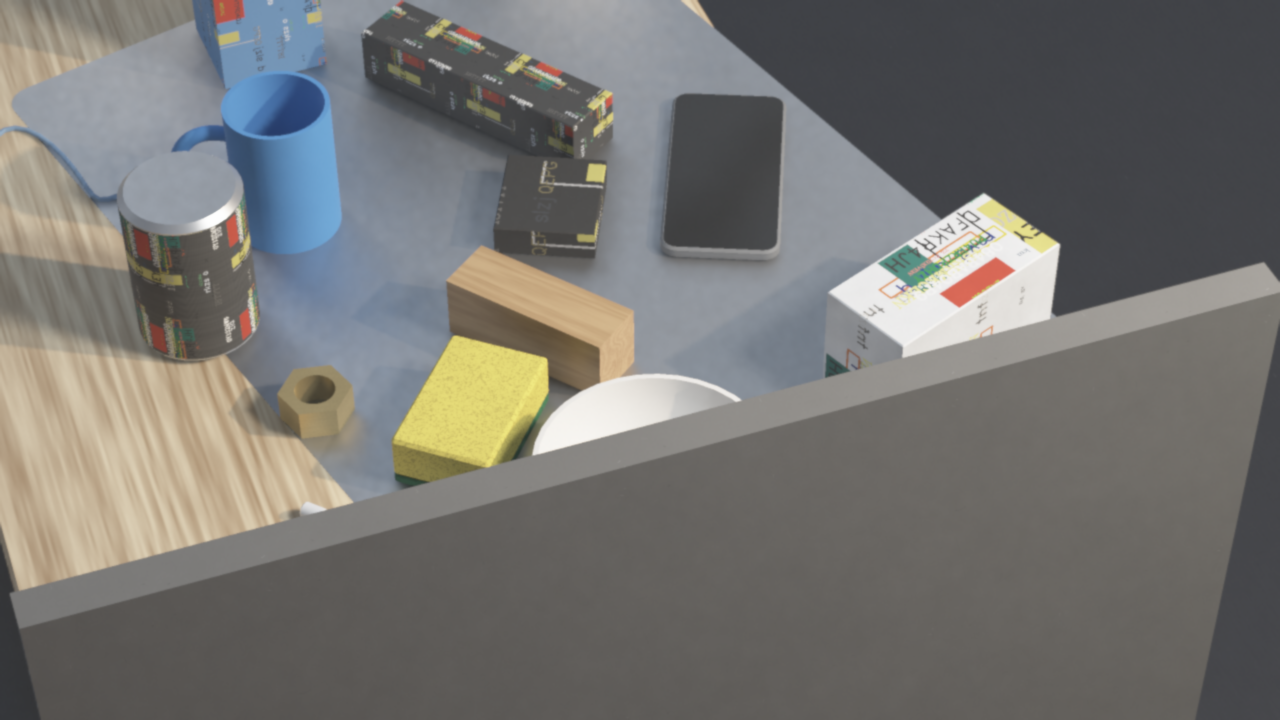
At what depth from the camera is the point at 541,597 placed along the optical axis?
1.236m

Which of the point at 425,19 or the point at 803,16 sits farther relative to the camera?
the point at 803,16

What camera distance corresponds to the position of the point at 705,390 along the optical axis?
5.360 ft

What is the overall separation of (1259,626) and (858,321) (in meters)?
0.897

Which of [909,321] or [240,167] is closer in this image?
[909,321]

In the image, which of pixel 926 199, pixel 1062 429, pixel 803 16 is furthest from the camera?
pixel 803 16

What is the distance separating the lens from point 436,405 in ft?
5.394

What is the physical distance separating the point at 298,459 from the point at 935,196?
4.146 ft

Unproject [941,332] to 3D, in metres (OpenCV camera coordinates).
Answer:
(0.174, -0.016, 1.641)

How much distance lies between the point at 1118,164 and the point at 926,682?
1.538 m

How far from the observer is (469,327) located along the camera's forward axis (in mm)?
1725

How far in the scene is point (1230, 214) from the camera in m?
2.784

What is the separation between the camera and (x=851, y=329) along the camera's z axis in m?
1.652

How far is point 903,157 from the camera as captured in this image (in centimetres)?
284.8

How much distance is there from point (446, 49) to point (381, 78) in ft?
0.188

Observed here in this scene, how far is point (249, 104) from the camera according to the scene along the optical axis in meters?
1.777

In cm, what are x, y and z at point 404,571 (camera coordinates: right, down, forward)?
(-9.9, 8.9, 119.3)
